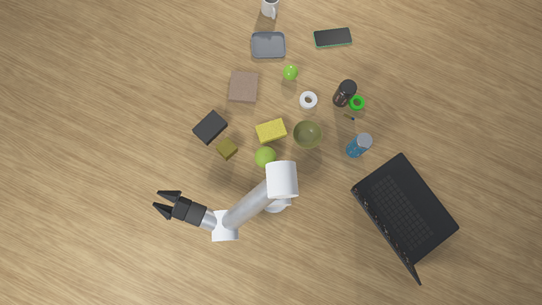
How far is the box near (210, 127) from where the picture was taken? 1.39 m
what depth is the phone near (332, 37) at 1.55 m
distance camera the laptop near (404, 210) 1.39 m
